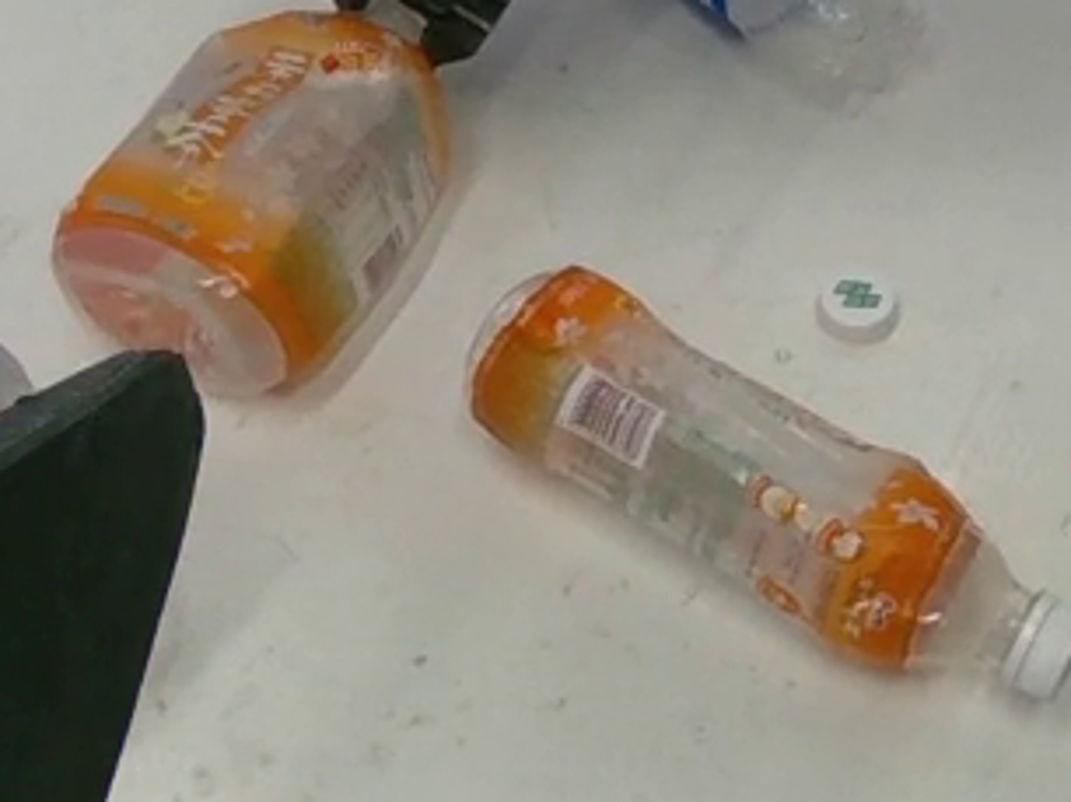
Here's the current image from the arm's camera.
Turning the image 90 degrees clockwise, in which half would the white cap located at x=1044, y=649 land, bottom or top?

bottom

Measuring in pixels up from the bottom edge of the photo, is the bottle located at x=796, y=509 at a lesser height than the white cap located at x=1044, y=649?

no

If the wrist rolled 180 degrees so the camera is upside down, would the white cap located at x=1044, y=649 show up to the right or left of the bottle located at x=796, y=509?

left

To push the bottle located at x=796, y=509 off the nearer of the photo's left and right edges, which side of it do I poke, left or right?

left

